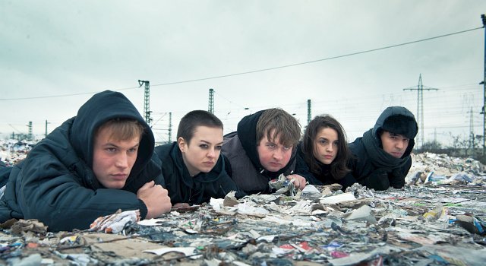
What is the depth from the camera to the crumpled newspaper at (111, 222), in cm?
220.9
